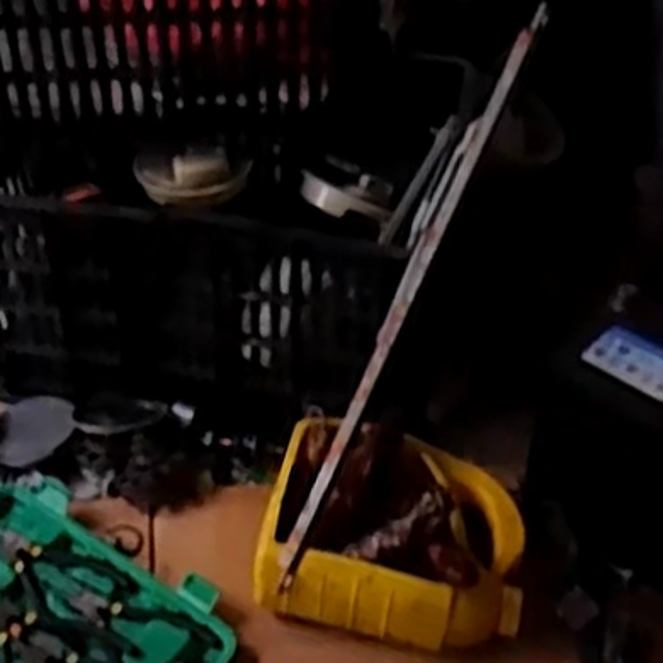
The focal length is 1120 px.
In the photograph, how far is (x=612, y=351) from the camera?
98.1 cm

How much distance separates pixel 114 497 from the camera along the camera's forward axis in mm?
1110

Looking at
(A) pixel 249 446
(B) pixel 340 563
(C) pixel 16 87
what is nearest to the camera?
(B) pixel 340 563

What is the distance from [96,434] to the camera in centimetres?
112.5

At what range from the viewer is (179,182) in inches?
43.53

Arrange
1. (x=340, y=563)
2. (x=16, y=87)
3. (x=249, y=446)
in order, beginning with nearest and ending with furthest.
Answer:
(x=340, y=563) → (x=16, y=87) → (x=249, y=446)

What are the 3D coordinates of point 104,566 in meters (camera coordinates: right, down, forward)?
(-0.211, 0.218, 1.038)

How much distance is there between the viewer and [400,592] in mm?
947

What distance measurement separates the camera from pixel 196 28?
102.2 centimetres

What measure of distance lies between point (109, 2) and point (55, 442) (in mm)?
448

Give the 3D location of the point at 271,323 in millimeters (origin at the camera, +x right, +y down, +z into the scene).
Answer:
(-59, -8, 1083)

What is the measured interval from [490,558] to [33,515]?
1.413ft

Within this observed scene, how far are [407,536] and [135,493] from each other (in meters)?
0.290

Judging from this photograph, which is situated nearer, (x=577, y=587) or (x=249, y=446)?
(x=577, y=587)

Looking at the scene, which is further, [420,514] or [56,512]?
[56,512]

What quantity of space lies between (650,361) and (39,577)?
1.886ft

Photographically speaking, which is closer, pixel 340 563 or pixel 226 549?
pixel 340 563

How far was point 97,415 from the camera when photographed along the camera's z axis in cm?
111.9

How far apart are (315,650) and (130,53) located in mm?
570

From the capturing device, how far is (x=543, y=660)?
995 mm

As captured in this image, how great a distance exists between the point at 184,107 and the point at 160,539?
418 mm

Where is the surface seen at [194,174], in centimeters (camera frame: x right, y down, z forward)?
(-13.7, -15.7, 110.3)

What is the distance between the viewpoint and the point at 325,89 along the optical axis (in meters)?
1.065
